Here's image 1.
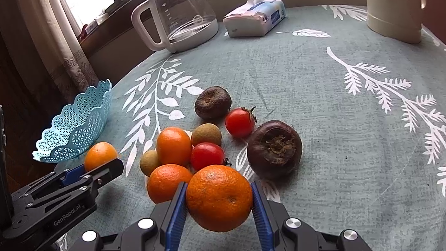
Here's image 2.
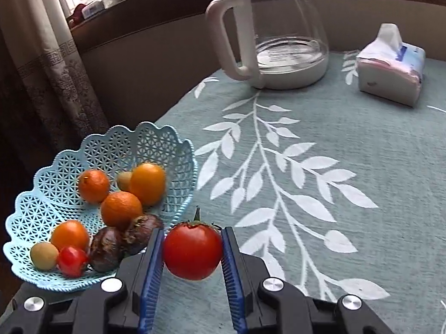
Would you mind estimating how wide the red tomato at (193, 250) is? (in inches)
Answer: I'd put it at 1.2 inches.
